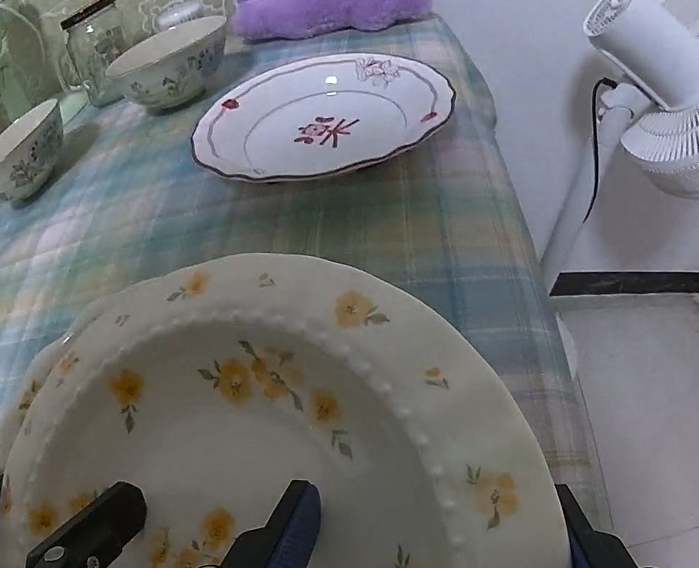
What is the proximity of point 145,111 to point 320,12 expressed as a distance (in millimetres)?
211

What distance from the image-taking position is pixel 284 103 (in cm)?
33.1

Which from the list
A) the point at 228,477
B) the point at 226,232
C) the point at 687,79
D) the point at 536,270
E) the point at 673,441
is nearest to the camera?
the point at 228,477

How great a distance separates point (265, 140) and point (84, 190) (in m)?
0.177

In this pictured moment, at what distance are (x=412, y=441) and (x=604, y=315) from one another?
107.6 cm

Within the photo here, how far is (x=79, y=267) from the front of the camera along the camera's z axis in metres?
0.271

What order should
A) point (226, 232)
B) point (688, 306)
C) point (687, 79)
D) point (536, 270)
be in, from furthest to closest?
point (688, 306)
point (687, 79)
point (226, 232)
point (536, 270)

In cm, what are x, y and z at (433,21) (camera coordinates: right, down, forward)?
(8.1, -32.0, 45.5)

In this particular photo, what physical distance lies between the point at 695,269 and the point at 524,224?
3.355 feet

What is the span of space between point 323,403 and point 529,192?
0.750 meters

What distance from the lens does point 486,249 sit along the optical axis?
0.720 feet

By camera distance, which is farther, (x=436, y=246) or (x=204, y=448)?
(x=436, y=246)

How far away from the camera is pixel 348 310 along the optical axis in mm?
122

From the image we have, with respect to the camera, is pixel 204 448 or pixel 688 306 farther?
pixel 688 306

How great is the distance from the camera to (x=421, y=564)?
86 mm

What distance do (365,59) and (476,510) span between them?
0.336 m

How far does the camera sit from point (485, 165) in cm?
26.3

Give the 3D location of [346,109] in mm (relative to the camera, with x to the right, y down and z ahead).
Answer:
(-7, -133, 318)

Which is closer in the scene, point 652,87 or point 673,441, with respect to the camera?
point 652,87

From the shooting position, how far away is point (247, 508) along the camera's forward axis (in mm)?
120

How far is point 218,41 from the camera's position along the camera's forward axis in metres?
0.354

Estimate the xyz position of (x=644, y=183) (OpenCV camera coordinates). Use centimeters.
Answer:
(55.7, -22.9, 71.5)

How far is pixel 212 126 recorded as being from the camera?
29.0 cm
